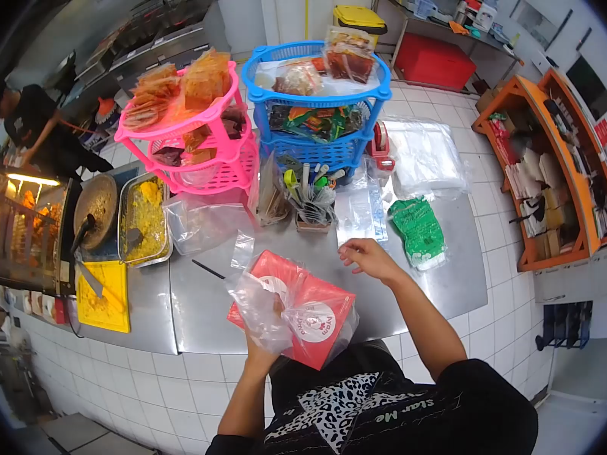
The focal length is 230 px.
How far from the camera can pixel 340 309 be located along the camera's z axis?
17.55 inches

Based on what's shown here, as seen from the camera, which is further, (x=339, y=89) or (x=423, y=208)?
(x=423, y=208)

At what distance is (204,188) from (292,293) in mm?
412

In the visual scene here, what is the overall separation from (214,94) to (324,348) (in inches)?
20.79

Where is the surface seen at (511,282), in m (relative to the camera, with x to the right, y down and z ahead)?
(1.763, 0.472, 1.337)

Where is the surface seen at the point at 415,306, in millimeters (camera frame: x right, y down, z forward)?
(207, 148, 380)

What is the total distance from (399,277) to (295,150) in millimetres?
451

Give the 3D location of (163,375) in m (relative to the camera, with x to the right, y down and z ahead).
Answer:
(-1.116, 1.170, 1.315)

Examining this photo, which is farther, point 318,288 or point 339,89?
point 318,288

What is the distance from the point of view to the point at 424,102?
71.59 inches

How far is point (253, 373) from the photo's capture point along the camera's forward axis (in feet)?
1.025

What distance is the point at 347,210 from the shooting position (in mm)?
627

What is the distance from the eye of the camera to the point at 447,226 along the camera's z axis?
2.079 feet

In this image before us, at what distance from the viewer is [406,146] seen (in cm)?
68.4

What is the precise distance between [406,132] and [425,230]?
1.152ft

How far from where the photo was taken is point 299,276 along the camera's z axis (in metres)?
0.476

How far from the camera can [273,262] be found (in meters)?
0.486

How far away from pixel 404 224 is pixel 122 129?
0.750 meters

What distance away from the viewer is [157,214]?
64.9cm

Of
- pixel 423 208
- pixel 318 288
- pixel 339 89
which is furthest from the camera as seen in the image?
pixel 423 208

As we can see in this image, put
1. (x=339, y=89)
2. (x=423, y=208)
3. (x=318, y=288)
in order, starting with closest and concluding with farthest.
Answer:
(x=339, y=89)
(x=318, y=288)
(x=423, y=208)

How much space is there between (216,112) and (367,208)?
454mm
